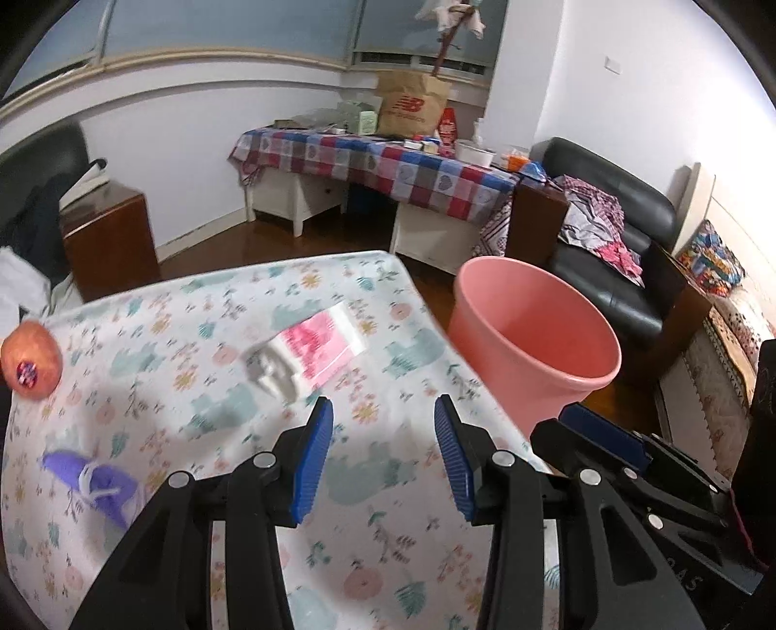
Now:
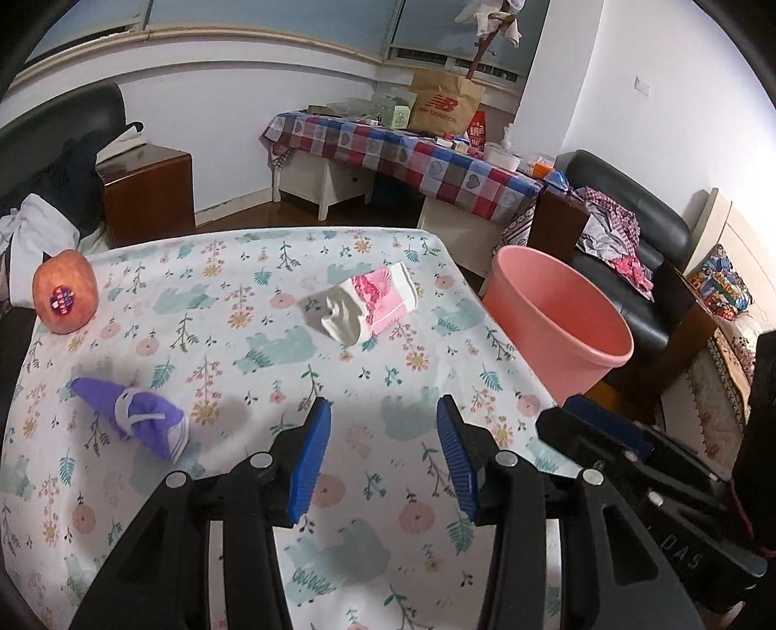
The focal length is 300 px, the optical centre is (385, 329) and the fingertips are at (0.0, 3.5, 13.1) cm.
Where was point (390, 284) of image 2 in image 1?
[332, 328]
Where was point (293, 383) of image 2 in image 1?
[235, 448]
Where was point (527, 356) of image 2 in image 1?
[495, 390]
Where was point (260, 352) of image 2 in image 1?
[204, 416]
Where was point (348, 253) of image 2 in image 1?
[296, 291]
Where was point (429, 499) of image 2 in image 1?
[376, 565]
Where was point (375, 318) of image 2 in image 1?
[317, 369]
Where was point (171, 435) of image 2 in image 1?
[127, 509]
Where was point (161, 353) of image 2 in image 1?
[117, 421]
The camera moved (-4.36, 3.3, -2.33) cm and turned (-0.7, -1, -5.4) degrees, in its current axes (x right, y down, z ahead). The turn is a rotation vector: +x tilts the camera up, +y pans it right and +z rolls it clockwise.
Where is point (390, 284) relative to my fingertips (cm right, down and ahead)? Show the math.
Same point in image 1: (332, 328)
Lens distortion: small
With the camera's turn undone = (332, 328) rotated by (0.7, 1, 5.4) degrees = (338, 320)
Shift in x = 338 - 390 = -52 px
Pixels from centre = 338 - 385 = -47 px
Depth = (focal length * move right - pixels from centre * move ahead) / shift = (300 * (-4.36) - (-47) * (-2.33)) / (-52) = (-1308 - 109.51) / (-52) = -1417.51 / (-52) = 27.3 cm
Right of the camera = (x - centre x) * depth / focal length = (390 - 385) * 27.3 / 300 = 0.5 cm
Down from the camera = (y - centre y) * depth / focal length = (284 - 329) * 27.3 / 300 = -4.1 cm
Offset = (right, down, depth) - fingertips = (0.5, -4.1, 27.3) - (0.0, 3.5, 13.1) = (0.5, -7.6, 14.2) cm
Between the fingers? no
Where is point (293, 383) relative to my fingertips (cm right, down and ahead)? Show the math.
Same point in image 1: (235, 448)
Lens distortion: too large to triangulate
Depth ~ 20.6 cm
Right of the camera ~ -6.7 cm
Down from the camera ~ 3.9 cm
Offset = (right, down, depth) - fingertips = (-6.7, 3.9, 20.6) - (0.0, 3.5, 13.1) = (-6.7, 0.4, 7.5) cm
Between the fingers? no
